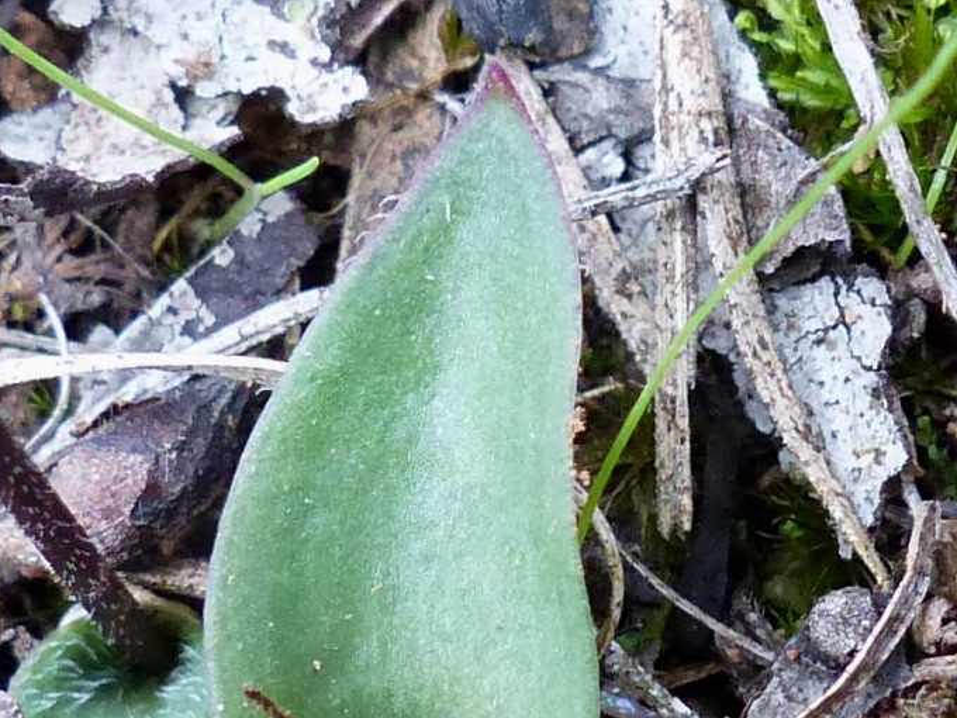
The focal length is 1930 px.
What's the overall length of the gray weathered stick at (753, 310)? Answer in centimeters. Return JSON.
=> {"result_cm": 3.3}
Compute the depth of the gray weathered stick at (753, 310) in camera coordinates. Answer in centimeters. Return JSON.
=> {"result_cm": 10.6}
